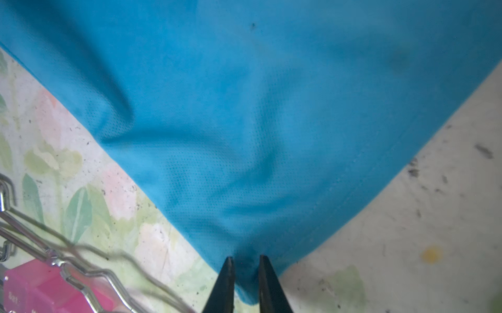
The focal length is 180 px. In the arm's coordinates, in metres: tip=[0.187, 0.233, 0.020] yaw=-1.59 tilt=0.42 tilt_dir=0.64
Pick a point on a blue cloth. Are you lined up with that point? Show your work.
Blue cloth: pixel (262, 109)
Going straight down, the gripper lands at: (250, 255)
Gap right in the image ≈ 0.006 m
Gap up in the image ≈ 0.077 m
Image right, in the arm's axes = (cos(yaw), sin(yaw)) = (cos(-1.59), sin(-1.59)) = (-0.019, -1.000)
Image up, in the arm's axes = (-sin(yaw), cos(yaw)) = (1.000, -0.019)
Move = gap right × image right + gap up × image up = 0.006 × (-0.019, -1.000) + 0.077 × (1.000, -0.019) = (0.077, -0.007) m
New position = tip + move = (0.187, 0.233) + (0.077, -0.007) = (0.264, 0.226) m
Length of the move = √(0.077² + (-0.007)²) = 0.077 m
Lined up (within 0.02 m)? 0.077 ≥ 0.02, so no
